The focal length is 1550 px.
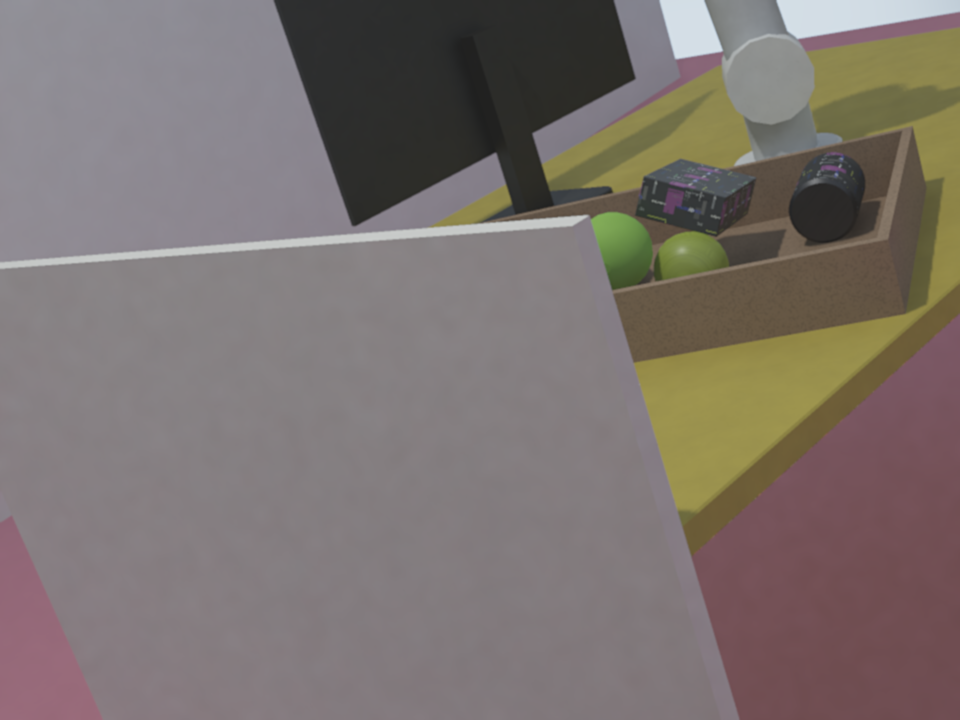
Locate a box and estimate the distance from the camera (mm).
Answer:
[695, 197], 1616 mm

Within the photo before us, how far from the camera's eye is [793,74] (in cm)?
191.2

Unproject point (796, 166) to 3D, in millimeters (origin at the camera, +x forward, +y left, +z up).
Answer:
(1814, -370, 226)

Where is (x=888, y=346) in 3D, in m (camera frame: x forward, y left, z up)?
(1.388, -0.365, 0.012)

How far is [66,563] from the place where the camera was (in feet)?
6.15

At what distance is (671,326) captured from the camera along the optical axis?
1517 mm

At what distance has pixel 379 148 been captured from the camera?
6.641 feet

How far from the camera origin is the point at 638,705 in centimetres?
126.0

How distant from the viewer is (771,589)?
2.43 m

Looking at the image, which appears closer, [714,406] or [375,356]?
[375,356]

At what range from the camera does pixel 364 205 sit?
200.8cm

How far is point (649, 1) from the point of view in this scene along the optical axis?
6.61 m

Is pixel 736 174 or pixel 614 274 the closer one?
pixel 614 274

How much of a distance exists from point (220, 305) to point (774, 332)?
0.52 metres

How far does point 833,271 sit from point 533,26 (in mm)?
903

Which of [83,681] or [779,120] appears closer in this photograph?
[779,120]

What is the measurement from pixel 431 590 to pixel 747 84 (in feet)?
2.80

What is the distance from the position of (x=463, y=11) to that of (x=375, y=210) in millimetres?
321
